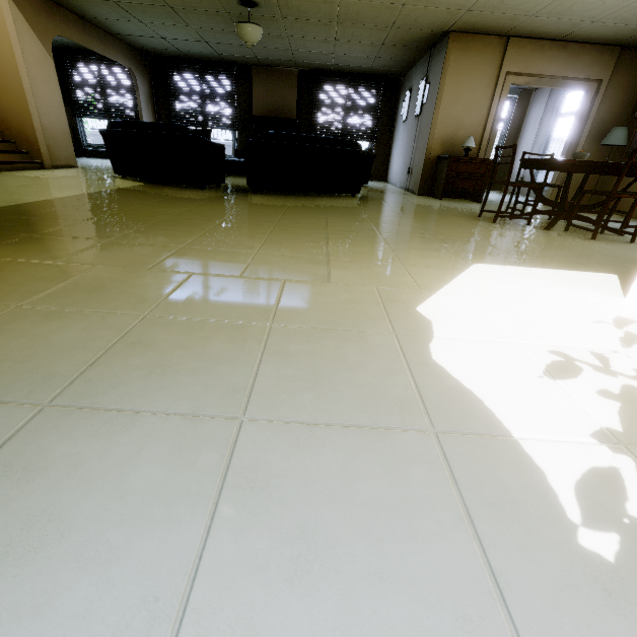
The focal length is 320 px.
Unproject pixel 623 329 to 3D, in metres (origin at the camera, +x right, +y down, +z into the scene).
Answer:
(1.43, 0.05, 1.53)

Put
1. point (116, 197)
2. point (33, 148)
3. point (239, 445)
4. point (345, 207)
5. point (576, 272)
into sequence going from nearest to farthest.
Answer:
point (239, 445), point (576, 272), point (116, 197), point (345, 207), point (33, 148)

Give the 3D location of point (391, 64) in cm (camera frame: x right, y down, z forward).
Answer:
(183, -641, 821)

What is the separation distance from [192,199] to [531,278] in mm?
3840

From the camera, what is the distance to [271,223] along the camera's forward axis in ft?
10.3

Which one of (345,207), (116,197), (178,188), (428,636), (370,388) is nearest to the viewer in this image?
(428,636)

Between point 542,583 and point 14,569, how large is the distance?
86 centimetres

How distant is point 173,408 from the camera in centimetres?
85

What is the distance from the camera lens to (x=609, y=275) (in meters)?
2.37

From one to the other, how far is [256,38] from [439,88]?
3.49 m

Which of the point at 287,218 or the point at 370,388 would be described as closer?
the point at 370,388

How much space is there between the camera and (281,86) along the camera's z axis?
31.1 feet

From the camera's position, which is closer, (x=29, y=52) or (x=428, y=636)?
(x=428, y=636)

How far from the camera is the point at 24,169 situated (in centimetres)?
568

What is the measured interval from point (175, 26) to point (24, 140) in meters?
3.83

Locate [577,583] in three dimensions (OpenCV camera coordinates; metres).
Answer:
(0.44, 0.45, 0.56)

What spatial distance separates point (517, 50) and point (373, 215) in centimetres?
502

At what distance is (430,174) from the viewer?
694 centimetres

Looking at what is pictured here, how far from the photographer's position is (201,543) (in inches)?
22.3

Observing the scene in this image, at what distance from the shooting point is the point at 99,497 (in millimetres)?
624

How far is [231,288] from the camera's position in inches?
63.2

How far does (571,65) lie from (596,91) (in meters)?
0.76
